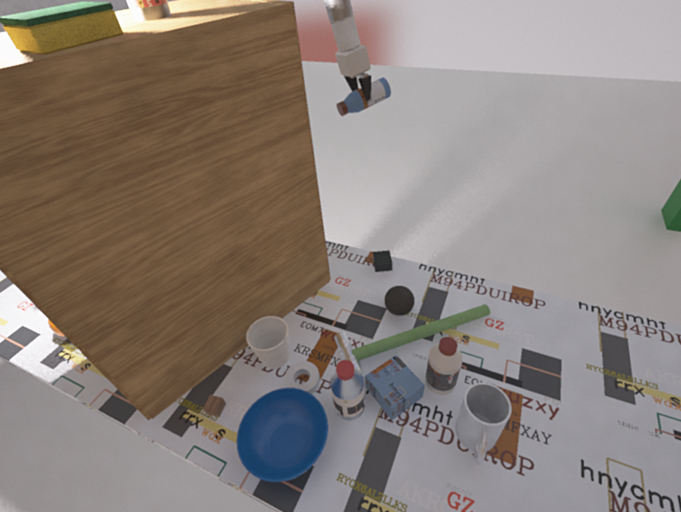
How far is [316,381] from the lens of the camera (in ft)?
2.26

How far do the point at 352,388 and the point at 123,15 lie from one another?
662 mm

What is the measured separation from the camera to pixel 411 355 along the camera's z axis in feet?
2.42

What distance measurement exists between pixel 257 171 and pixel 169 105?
17.0 centimetres

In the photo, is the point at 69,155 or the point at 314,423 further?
the point at 314,423

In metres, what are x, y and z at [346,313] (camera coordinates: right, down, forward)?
(0.015, 0.131, 0.831)

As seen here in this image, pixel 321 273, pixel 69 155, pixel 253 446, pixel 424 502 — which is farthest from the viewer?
pixel 321 273

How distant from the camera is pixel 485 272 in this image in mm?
1840

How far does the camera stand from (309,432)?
634mm

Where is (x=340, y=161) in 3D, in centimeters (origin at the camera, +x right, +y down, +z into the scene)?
(0.1, -72.9, 282.9)

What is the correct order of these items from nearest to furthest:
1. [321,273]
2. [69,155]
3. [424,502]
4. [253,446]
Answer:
[69,155] < [424,502] < [253,446] < [321,273]

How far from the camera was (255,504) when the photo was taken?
116.4cm

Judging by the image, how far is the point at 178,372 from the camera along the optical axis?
0.68m

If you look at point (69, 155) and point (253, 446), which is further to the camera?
point (253, 446)

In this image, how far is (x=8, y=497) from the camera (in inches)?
48.78

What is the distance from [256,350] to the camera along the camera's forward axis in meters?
0.68

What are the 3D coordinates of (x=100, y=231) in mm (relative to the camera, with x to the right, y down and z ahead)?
(-308, -31, 475)

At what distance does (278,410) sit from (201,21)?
0.61 m

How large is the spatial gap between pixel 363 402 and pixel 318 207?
1.271 ft

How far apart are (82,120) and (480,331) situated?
2.457 ft

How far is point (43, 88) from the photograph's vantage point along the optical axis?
377 millimetres

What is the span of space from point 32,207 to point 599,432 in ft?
2.86
